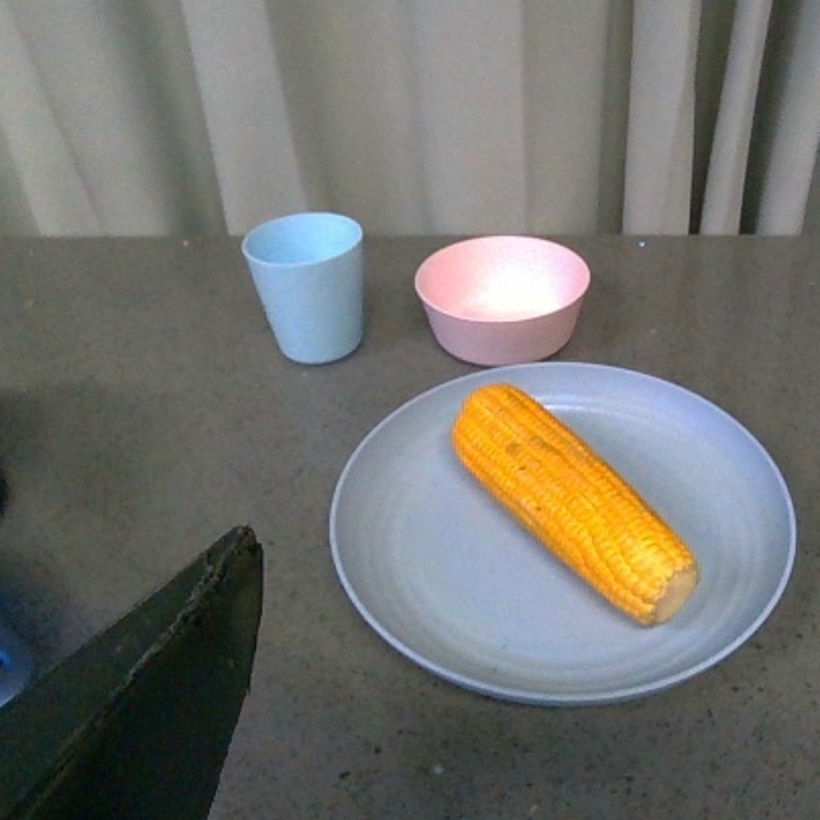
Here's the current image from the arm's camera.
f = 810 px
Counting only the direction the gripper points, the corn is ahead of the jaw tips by 216 millimetres.
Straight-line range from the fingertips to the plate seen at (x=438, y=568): 303 millimetres.
